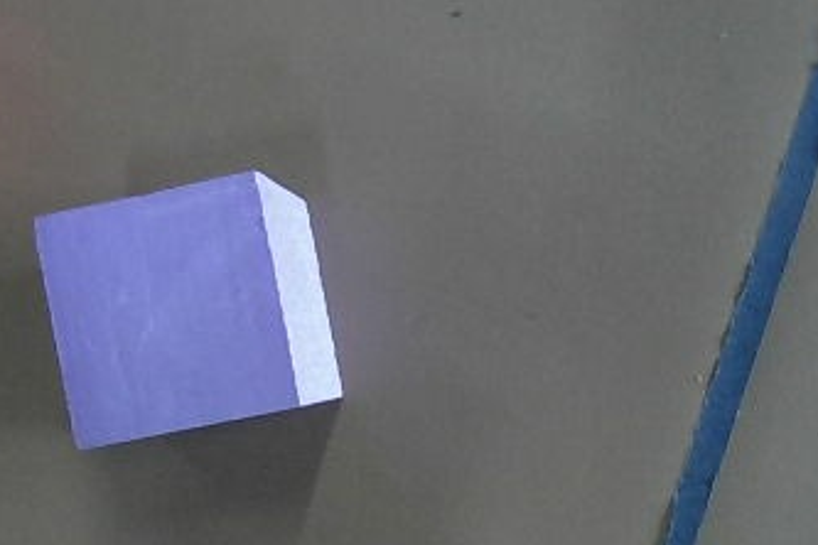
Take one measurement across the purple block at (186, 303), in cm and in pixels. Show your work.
Actual size ≈ 5.9 cm
Endpoints: (165, 193), (209, 422)
Apparent size = √((209 - 165)² + (422 - 193)²) = 233 px
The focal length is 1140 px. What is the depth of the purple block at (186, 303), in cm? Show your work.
Distance from the camera = focal length × actual size / apparent size = 1140 × 5.9 / 233 = 28.9 cm
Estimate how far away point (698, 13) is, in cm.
32.9
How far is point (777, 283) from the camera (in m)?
0.330
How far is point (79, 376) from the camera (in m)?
0.288
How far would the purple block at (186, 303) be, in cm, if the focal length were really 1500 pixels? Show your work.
Distance from the camera = focal length × actual size / apparent size = 1500 × 5.9 / 233 = 38.0 cm
